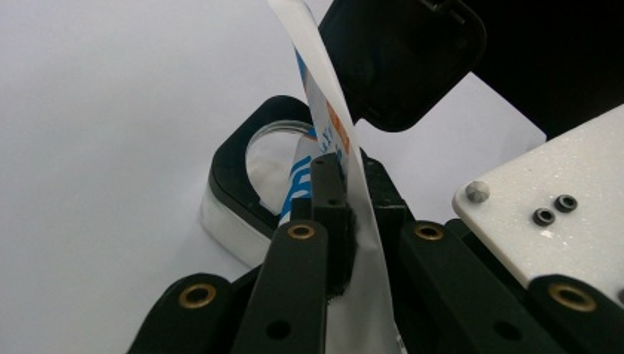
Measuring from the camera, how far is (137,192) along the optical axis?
210mm

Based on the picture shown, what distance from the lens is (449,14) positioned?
145 mm

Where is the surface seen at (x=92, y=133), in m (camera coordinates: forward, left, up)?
(0.215, 0.147, 0.030)

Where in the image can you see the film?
(346, 168)

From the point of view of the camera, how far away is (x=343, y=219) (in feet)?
0.274

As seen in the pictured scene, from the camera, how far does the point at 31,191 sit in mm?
189

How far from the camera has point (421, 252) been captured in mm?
67

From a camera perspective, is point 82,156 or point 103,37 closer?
point 82,156

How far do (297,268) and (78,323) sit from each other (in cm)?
17.5

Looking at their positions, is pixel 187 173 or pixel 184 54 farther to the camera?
pixel 184 54

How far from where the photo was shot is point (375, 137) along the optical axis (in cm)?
31.2

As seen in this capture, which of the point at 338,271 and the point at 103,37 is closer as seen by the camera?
the point at 338,271

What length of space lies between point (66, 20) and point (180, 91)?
0.320 ft

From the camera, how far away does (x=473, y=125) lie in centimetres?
38.0

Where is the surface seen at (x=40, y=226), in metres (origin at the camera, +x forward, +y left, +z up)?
(0.183, 0.155, -0.028)

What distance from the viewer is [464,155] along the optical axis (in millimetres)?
352

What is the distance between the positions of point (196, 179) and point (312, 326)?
0.198m

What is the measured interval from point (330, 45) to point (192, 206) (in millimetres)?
137
